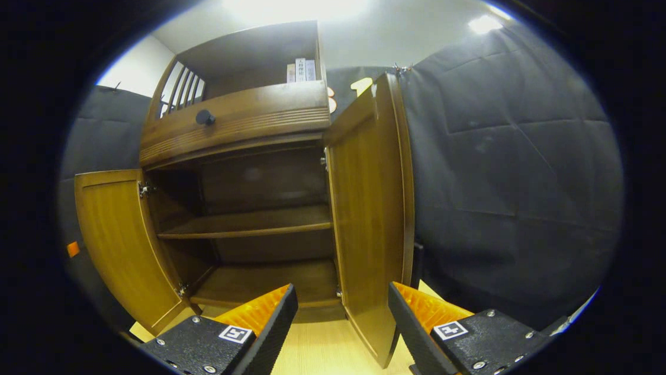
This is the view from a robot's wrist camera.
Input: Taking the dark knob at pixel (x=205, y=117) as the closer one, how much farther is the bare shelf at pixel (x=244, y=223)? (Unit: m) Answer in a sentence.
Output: Relative to the camera, the bare shelf at pixel (x=244, y=223) is deeper than the dark knob at pixel (x=205, y=117) by 0.155 metres.
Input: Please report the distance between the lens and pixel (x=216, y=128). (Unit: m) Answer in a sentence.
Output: Along the camera's viewing axis, pixel (x=216, y=128) is 0.343 metres out.
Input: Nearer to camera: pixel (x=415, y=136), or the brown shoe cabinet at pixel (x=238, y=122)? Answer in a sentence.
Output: From the camera's viewpoint, the closer of pixel (x=415, y=136) and the brown shoe cabinet at pixel (x=238, y=122) is the brown shoe cabinet at pixel (x=238, y=122).
